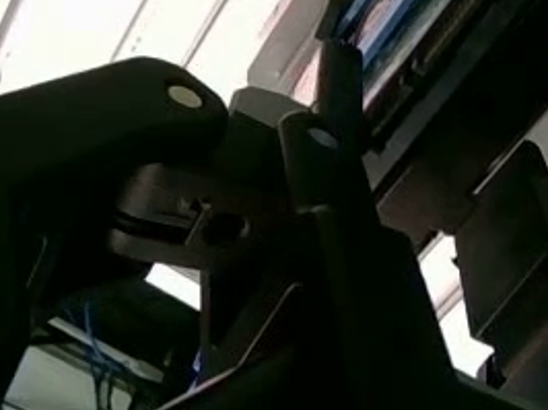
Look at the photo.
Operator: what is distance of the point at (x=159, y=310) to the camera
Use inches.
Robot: 55.1 inches
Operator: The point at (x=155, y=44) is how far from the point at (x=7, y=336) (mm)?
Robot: 239 millimeters
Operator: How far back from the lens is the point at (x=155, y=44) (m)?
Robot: 0.299 meters
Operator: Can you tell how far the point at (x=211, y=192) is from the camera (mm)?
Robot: 108 millimeters
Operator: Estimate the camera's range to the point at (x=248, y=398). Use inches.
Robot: 3.1 inches
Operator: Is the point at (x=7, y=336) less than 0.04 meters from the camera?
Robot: No
